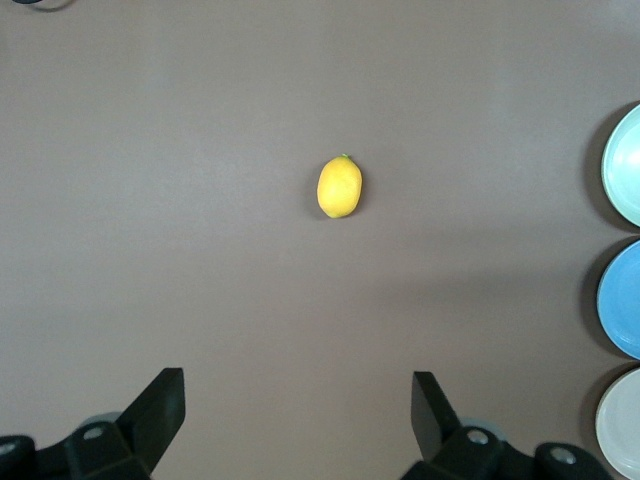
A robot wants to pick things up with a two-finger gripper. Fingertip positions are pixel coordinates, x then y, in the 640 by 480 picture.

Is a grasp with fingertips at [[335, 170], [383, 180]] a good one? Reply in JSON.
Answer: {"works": false, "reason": "finger_hits_object"}

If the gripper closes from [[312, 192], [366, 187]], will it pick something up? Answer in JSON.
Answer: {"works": true}

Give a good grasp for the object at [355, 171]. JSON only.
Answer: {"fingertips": [[311, 186], [367, 186]]}

